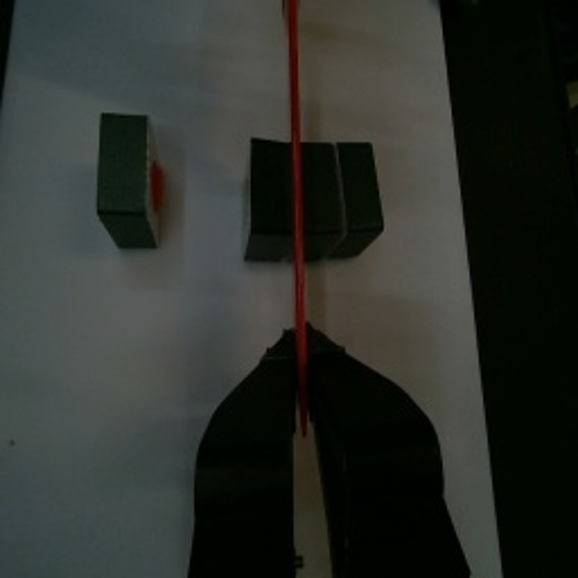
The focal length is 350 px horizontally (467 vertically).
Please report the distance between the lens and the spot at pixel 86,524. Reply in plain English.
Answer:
Close to 153 mm.
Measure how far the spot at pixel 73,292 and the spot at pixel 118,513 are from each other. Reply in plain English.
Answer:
I get 82 mm.
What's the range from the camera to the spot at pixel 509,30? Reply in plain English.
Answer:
256 mm.
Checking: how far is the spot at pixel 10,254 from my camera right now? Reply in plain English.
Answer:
About 169 mm from the camera.
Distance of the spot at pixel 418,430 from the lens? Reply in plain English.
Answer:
Maybe 75 mm.
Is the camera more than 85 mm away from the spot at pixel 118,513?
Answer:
yes
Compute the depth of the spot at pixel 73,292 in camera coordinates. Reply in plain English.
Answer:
About 171 mm.
